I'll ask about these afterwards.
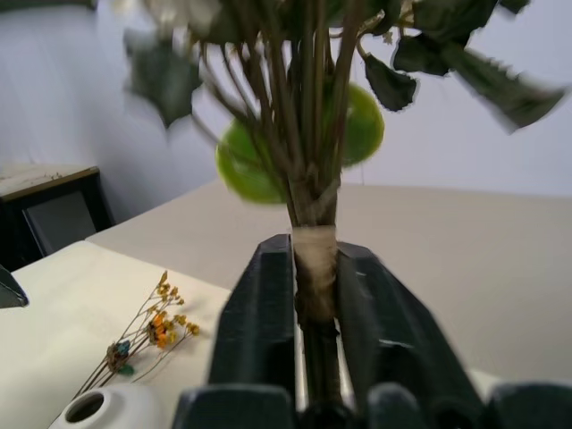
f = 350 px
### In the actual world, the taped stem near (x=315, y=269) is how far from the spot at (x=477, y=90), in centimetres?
7.0 cm

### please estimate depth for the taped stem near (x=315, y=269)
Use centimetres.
9.0 cm

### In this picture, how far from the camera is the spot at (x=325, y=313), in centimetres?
9.1 cm

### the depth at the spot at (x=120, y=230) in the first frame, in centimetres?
72.2 cm

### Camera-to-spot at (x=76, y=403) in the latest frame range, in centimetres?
19.1 cm

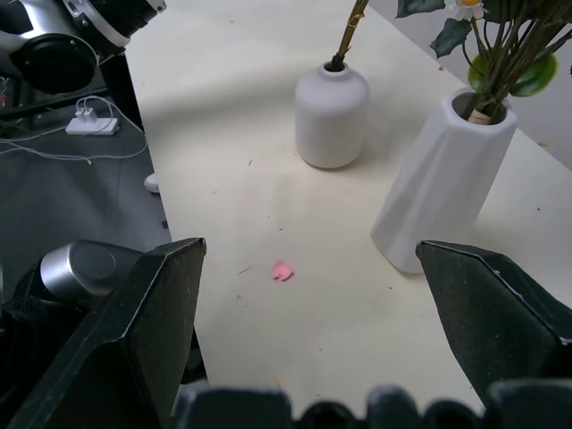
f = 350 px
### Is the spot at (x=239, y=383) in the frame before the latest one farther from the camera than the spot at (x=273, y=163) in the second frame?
nope

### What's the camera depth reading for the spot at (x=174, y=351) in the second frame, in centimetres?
7.5 cm

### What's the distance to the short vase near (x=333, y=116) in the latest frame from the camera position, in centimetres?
31.4 cm

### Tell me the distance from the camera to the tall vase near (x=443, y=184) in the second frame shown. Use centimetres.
22.4 cm

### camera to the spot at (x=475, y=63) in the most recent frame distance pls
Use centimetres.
20.6 cm

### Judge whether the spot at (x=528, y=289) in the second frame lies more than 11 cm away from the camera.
nope

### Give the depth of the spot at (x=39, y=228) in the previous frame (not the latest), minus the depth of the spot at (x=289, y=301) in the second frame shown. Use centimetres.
76.0 cm

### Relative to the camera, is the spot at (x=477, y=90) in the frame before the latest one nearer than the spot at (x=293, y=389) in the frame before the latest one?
nope

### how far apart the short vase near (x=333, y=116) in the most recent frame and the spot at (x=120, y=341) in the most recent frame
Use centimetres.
28.9 cm

